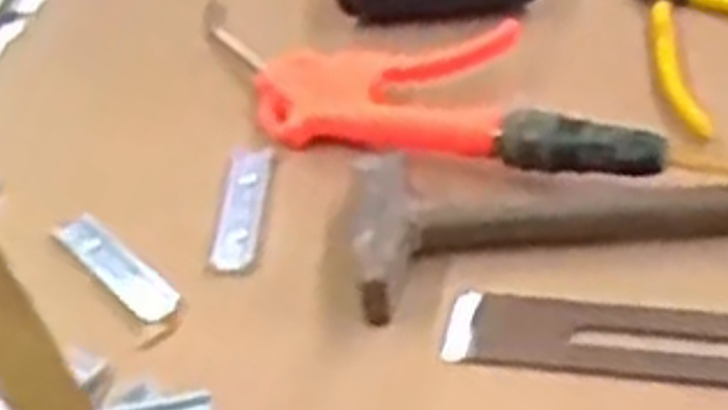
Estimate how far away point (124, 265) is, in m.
0.675
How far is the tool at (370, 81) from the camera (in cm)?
74.3
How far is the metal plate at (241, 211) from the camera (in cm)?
70.1
